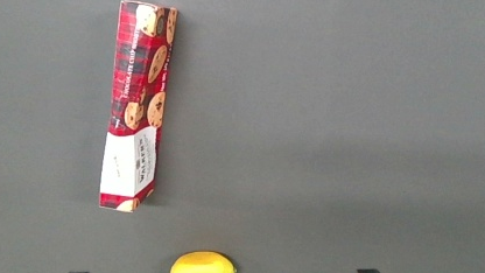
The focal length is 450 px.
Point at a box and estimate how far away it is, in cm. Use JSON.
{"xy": [146, 30], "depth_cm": 46.8}
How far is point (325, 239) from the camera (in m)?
0.605
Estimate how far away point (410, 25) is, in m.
0.549
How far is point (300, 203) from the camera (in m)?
0.594
